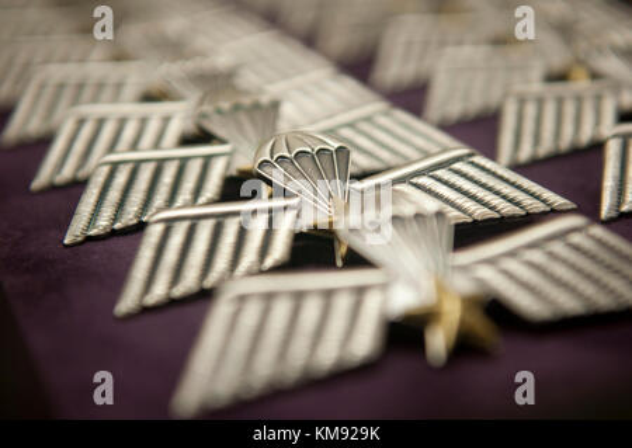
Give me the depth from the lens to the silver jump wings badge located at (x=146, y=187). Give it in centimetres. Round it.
The camera is 17 centimetres from the silver jump wings badge located at (x=146, y=187).
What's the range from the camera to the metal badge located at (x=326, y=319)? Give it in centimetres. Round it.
The metal badge located at (x=326, y=319) sits about 15 centimetres away.
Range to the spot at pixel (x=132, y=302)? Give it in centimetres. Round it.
It's about 15 centimetres away.
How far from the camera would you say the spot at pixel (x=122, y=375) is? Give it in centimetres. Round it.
It's about 15 centimetres away.
